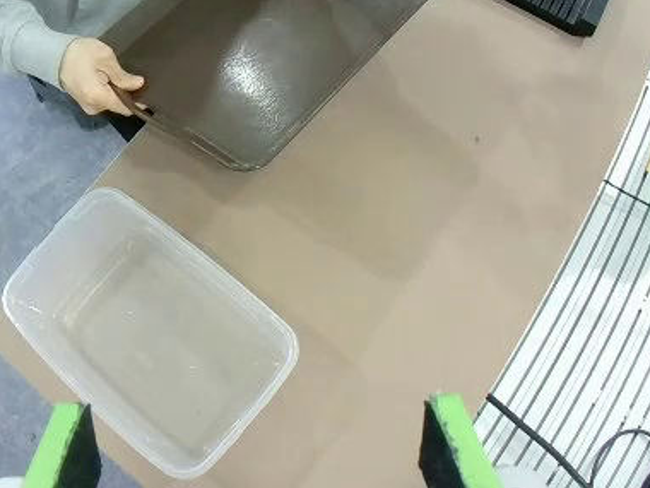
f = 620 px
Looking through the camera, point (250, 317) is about 0.741 m away.
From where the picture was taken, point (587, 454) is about 0.830 m away.
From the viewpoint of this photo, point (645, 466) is 0.820 m away.
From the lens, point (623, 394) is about 0.858 m away.
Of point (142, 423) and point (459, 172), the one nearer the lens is point (142, 423).
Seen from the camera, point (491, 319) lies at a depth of 0.763 m.
